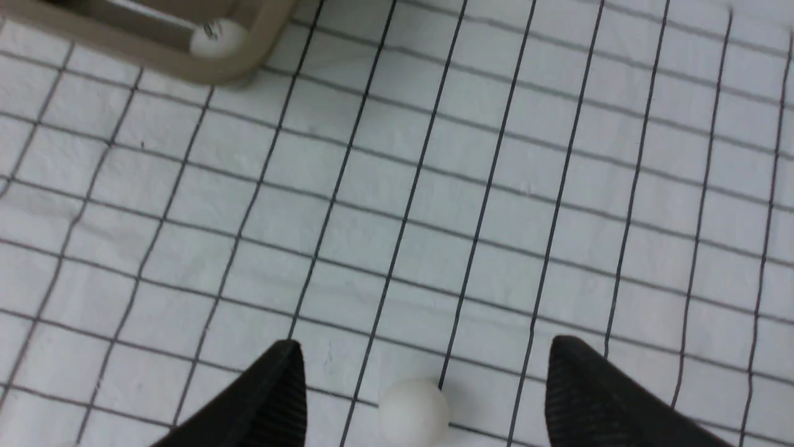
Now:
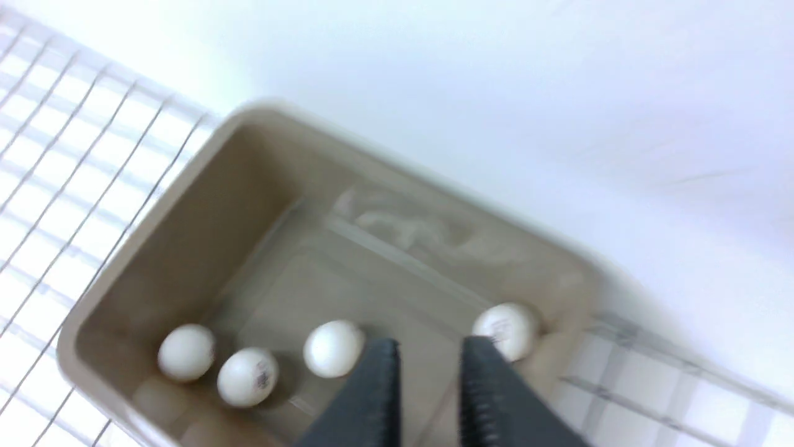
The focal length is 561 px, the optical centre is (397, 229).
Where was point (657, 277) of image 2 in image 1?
out of view
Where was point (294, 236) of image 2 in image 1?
out of view
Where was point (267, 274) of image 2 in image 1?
out of view
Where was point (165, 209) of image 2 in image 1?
out of view
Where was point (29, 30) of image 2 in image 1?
out of view
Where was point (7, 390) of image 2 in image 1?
out of view
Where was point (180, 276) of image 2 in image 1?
out of view
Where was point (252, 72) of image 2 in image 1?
out of view
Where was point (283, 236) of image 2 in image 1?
out of view
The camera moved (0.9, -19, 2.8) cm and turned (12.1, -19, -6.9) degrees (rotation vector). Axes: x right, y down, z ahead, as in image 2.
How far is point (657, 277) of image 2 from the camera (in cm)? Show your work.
Match in image 1: out of view, so can't triangulate
Depth ≈ 34.4 cm
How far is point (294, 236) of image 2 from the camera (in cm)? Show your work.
Match in image 1: out of view, so can't triangulate
Depth ≈ 50.6 cm
